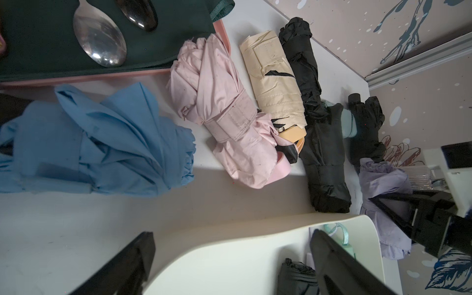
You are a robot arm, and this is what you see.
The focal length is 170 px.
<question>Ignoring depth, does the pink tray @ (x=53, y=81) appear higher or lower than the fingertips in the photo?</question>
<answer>Higher</answer>
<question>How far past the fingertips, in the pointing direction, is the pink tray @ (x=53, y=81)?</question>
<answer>8.2cm</answer>
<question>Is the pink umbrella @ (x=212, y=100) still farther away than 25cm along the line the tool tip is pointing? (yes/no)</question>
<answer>No</answer>
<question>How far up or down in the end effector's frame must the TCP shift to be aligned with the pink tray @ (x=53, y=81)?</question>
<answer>Up by 7.0cm</answer>
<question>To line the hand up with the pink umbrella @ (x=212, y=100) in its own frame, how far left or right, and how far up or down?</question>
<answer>Left by 2.1cm, up by 4.9cm</answer>
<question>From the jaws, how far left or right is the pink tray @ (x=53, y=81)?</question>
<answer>Left by 15.0cm</answer>
